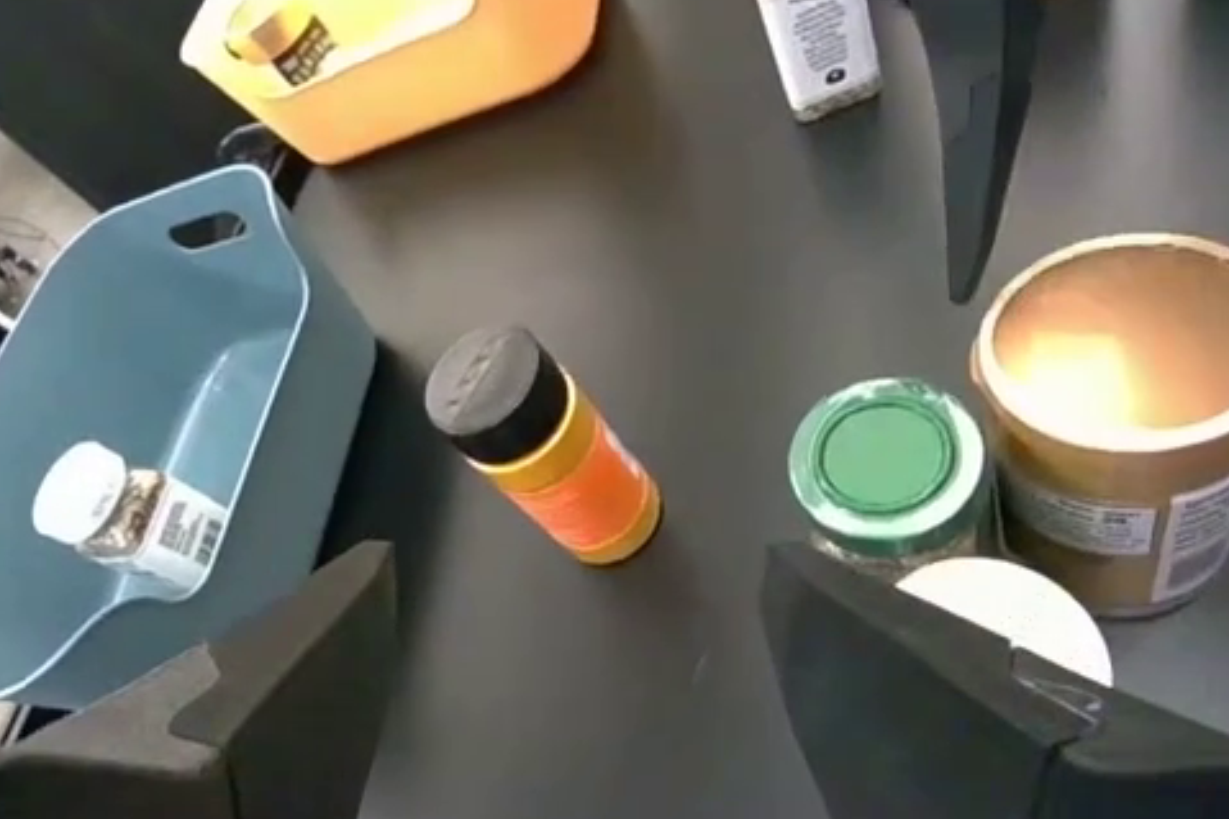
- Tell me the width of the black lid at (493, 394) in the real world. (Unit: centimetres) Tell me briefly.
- Somewhere near 4.6 centimetres.
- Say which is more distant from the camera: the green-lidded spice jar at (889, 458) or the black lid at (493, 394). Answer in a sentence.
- I'd go with the black lid.
